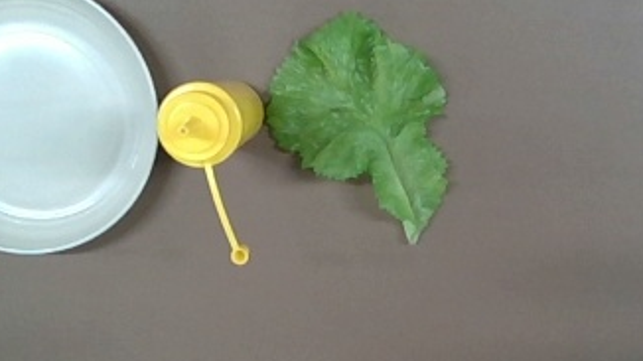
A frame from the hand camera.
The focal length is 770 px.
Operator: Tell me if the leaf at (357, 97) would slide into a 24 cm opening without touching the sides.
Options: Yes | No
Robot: Yes
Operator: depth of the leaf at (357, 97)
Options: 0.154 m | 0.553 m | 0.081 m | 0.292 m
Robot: 0.553 m
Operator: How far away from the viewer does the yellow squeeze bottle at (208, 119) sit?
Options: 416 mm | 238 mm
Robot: 416 mm
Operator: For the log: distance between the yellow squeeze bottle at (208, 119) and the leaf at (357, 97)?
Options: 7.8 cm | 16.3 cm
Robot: 16.3 cm
